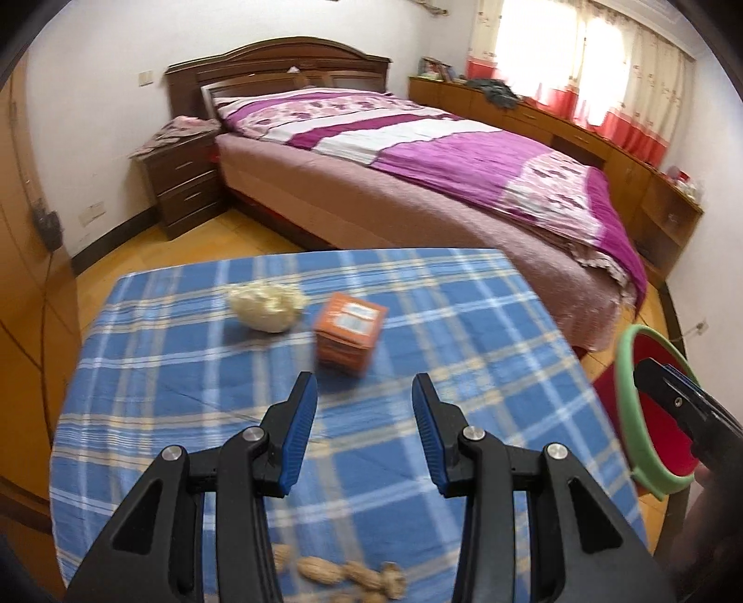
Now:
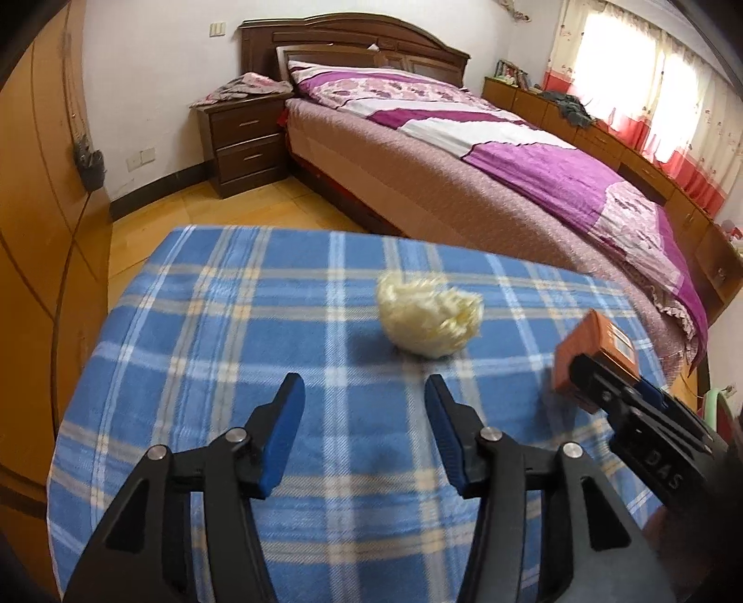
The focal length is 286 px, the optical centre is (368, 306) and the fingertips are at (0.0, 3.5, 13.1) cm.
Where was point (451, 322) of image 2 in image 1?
[268, 304]
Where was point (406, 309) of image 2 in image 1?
[236, 302]
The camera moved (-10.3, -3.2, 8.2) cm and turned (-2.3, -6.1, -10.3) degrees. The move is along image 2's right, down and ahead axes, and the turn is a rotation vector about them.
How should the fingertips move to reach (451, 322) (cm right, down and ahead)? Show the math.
In image 1: (268, 304)
Lens distortion: small
With the camera's turn undone = (268, 304) rotated by (2.3, 6.1, 10.3) degrees = (304, 278)
Disparity in x = 304 - 451 = -147 px
Pixels from centre = 304 - 368 = -64 px
Depth = (focal length × move right - pixels from centre × move ahead) / disparity = (286 × (-10.3) - (-64) × 8.2) / (-147) = (-2945.8 - (-524.8)) / (-147) = -2421 / (-147) = 16.5 cm
Right of the camera ≈ 5.0 cm
Down from the camera ≈ 1.0 cm
From the fingertips = (right, down, depth) - fingertips = (5.0, 1.0, 16.5) - (0.0, 3.5, 13.1) = (5.0, -2.5, 3.4) cm
Is that point where the fingertips would close? no
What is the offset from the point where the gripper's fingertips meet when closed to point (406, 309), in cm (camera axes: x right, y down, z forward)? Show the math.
In image 1: (236, 302)
Lens distortion: too large to triangulate
Estimated depth ≈ 15.5 cm
Right of the camera = (x - centre x) × depth / focal length = (406 - 368) × 15.5 / 286 = 2.1 cm
Down from the camera = (y - centre y) × depth / focal length = (309 - 306) × 15.5 / 286 = 0.2 cm
From the fingertips = (right, down, depth) - fingertips = (2.1, 0.2, 15.5) - (0.0, 3.5, 13.1) = (2.1, -3.3, 2.4) cm
Is that point where the fingertips would close? no
